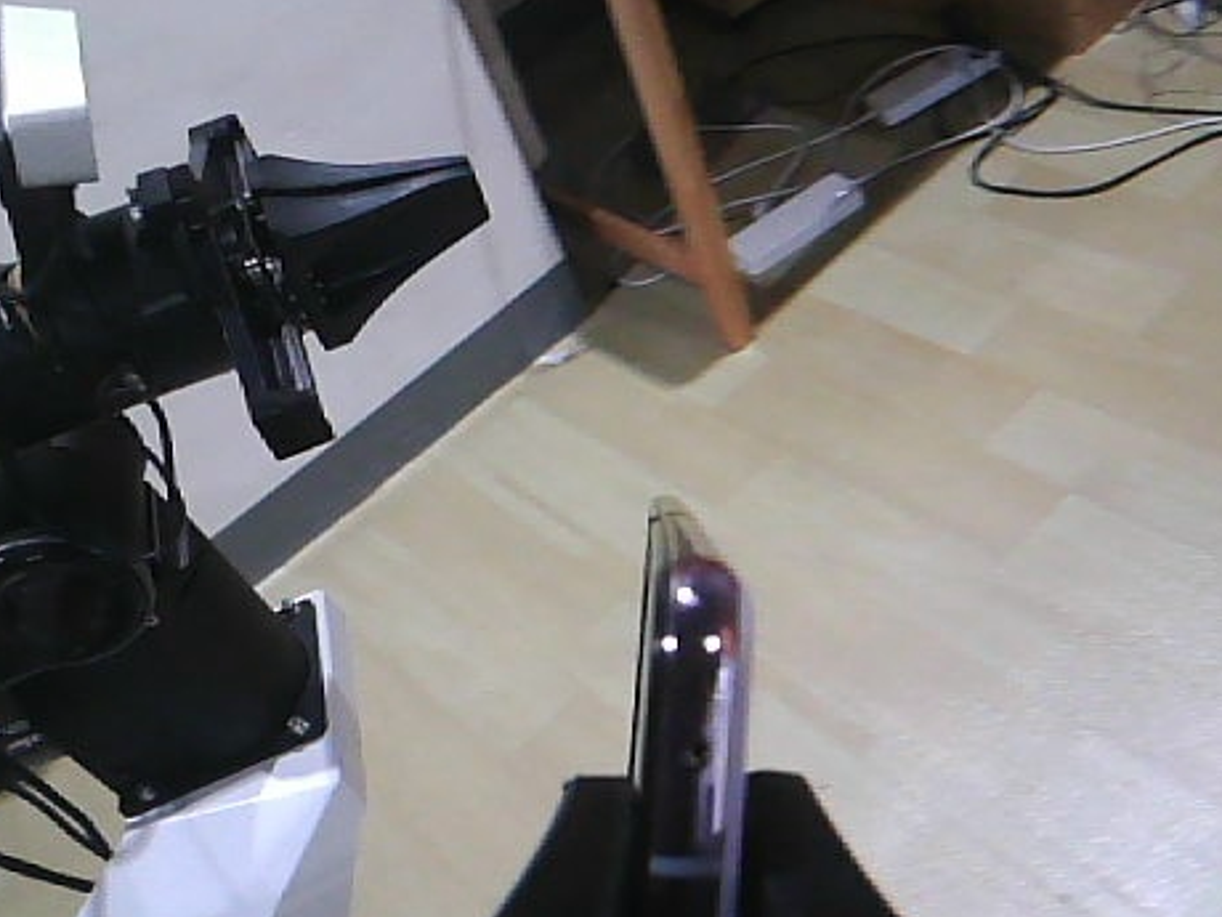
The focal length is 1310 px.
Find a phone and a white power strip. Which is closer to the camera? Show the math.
Phone: at (694, 633), depth ≈ 10.3 cm
White power strip: at (941, 75), depth ≈ 205.1 cm
Comparison: 10.3 < 205.1
Closer: phone
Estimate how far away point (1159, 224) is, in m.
1.733
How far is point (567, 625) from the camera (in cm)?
156.2
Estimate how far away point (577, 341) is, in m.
1.923
